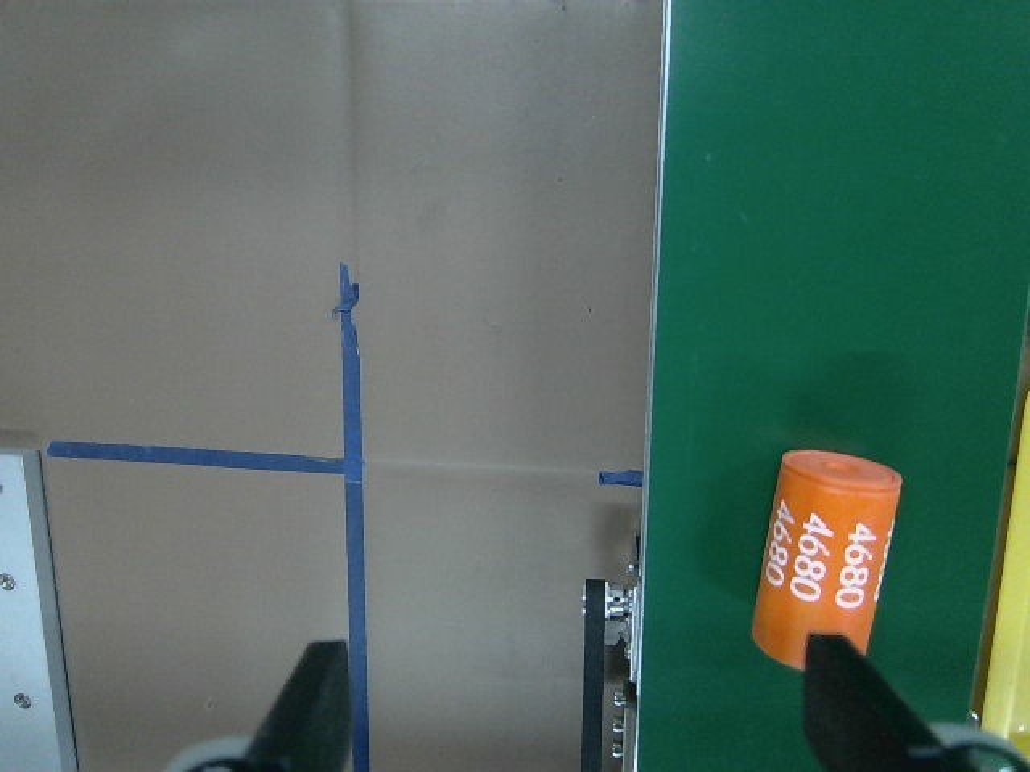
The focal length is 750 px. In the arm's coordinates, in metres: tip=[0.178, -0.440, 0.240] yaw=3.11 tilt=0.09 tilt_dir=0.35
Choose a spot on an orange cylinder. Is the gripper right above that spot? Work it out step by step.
Orange cylinder: at (834, 505)
Where the gripper would land: (580, 427)
Error right in the image ≈ 0.096 m
Error up in the image ≈ -0.009 m
Image right, in the arm's axes = (cos(yaw), sin(yaw)) = (cos(3.11), sin(3.11)) = (-1.000, 0.032)
Image up, in the arm's axes = (-sin(yaw), cos(yaw)) = (-0.032, -1.000)
Move = error right × image right + error up × image up = 0.096 × (-1.000, 0.032) + (-0.009) × (-0.032, -1.000) = (-0.096, 0.012) m
New position = tip + move = (0.178, -0.440) + (-0.096, 0.012) = (0.082, -0.428) m
Length of the move = √((-0.096)² + 0.012²) = 0.097 m
Lined up (within 0.02 m)? 0.097 ≥ 0.02, so no
